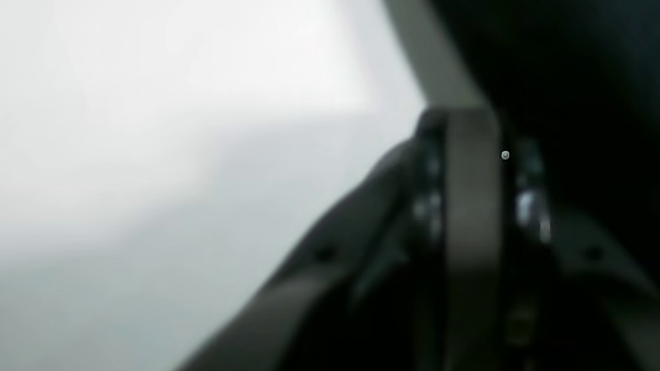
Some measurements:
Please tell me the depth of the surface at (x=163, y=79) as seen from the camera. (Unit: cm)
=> Depth: 12.4 centimetres.
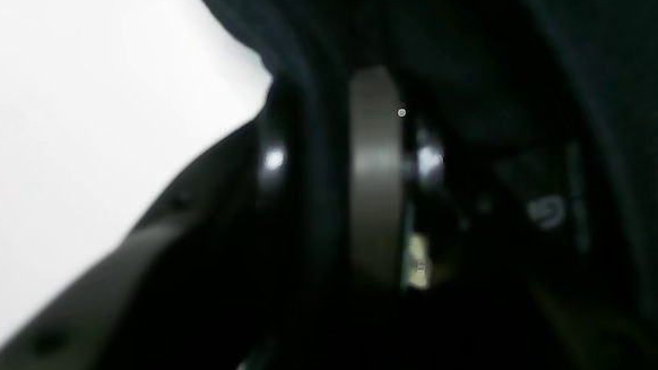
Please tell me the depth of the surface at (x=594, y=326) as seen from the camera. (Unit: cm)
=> Depth: 6.6 centimetres.
